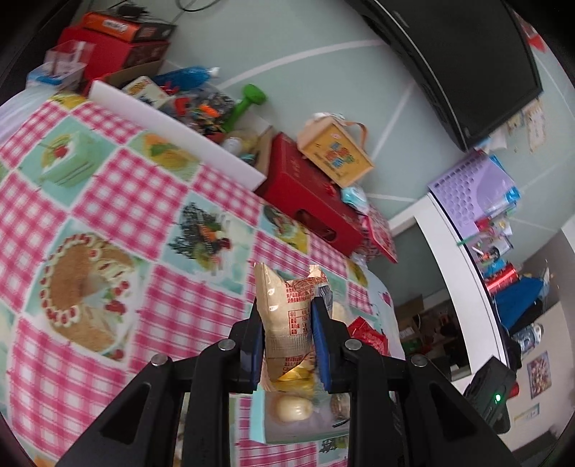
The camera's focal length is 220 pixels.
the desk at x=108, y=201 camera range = 0.186 meters
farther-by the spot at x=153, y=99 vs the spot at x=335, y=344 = 0.242 meters
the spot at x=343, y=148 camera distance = 0.547 meters
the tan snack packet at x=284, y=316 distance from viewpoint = 0.106 meters
